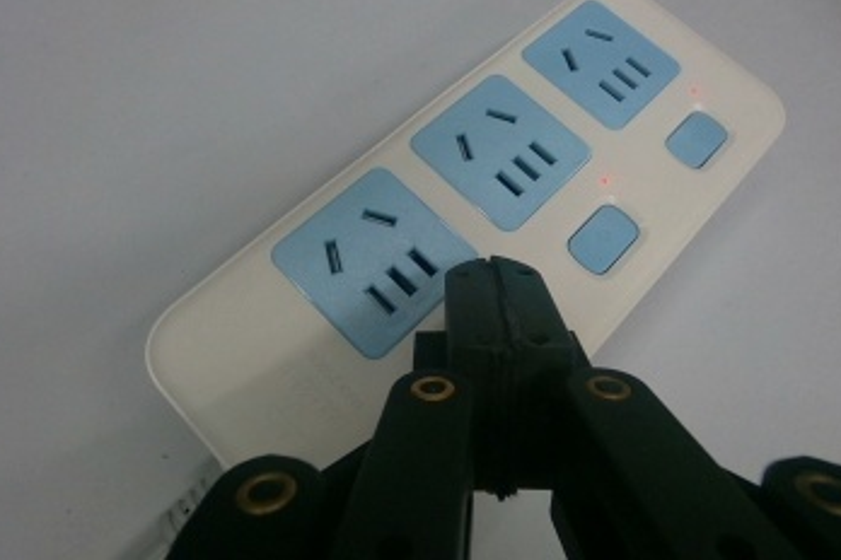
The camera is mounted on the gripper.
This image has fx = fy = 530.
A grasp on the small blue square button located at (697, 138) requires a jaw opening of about 1.1 cm.
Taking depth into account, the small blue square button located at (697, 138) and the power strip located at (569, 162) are 3.7 cm apart.
